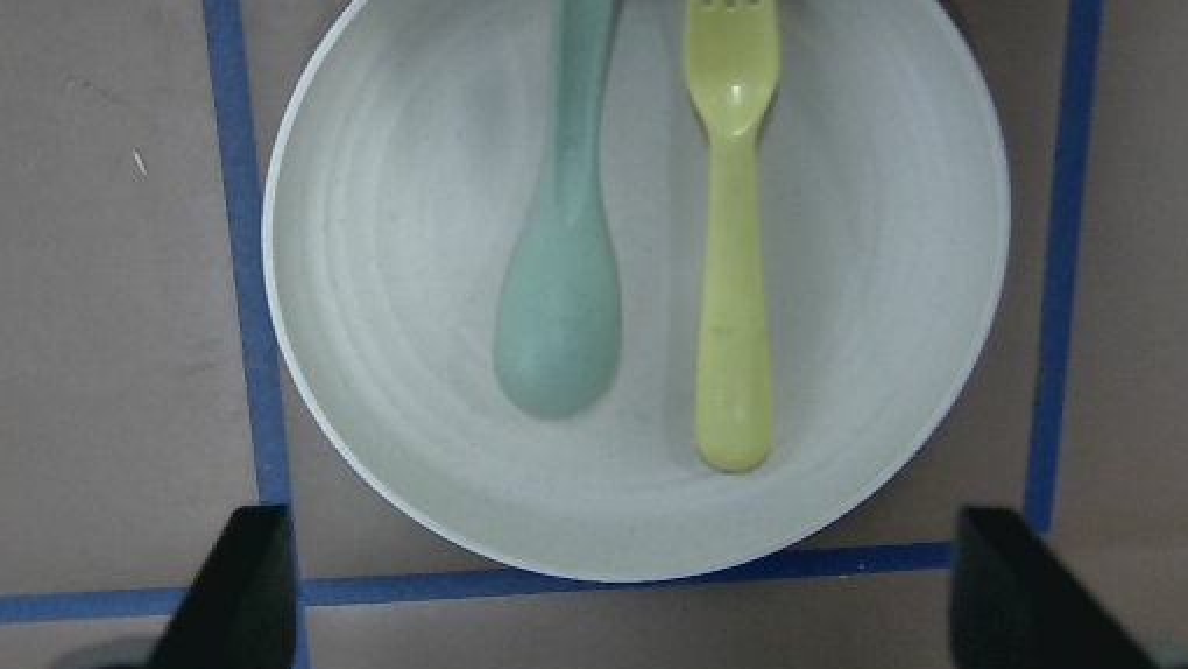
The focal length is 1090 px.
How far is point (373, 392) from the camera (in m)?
0.326
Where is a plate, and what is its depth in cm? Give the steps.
Pixel: (413, 124)
Endpoints: (264, 226), (1007, 226)
Size in the image = 1007 - 264 = 743 px
True size ≈ 20.4 cm
Depth = focal length * true size / size in the image = 1090 * 20.4 / 743 = 29.9 cm
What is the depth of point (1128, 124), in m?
0.314
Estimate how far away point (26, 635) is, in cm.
34.5
